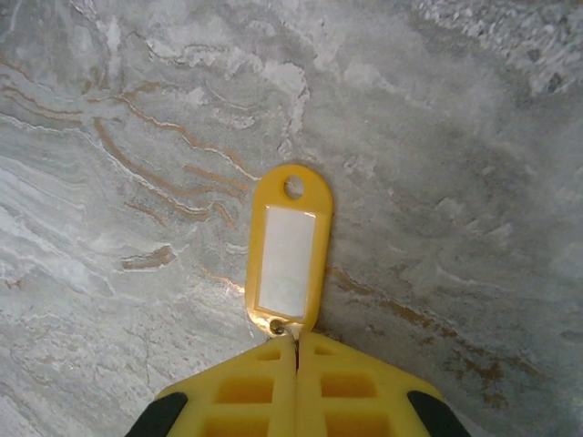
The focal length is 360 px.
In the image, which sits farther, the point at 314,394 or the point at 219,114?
the point at 219,114

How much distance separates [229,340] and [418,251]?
64 millimetres

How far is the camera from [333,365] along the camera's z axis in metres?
0.074

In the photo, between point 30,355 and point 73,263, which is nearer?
point 73,263

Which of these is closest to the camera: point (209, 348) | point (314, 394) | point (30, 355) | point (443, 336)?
point (314, 394)

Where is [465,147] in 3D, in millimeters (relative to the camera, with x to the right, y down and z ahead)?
(37, -15, 76)

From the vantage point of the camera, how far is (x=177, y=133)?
0.105m

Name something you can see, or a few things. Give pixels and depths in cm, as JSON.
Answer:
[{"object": "marbled table", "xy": [138, 137], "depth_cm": 11.1}, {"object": "key", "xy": [290, 250], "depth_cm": 9.6}]

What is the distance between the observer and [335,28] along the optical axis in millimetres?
83

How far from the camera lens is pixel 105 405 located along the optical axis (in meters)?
0.142

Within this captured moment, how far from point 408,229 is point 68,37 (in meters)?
0.123

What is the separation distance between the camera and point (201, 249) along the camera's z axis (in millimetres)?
109

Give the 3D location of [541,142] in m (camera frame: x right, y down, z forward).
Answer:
(0.050, -0.015, 0.071)

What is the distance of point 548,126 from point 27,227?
174 mm

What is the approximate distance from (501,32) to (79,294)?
155mm

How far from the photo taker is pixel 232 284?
0.350 ft

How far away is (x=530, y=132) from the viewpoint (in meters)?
0.071

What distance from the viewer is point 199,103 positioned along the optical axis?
0.101m
